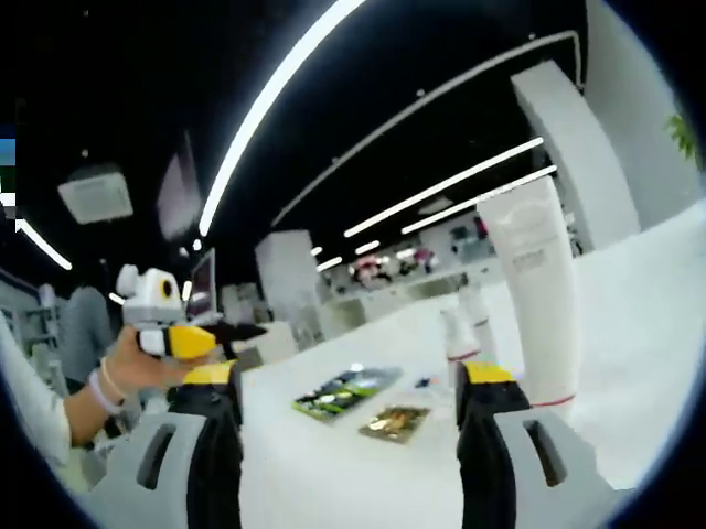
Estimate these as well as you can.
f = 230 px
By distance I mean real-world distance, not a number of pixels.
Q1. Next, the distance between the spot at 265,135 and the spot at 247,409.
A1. roughly 2925 millimeters

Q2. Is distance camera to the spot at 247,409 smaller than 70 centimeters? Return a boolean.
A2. true

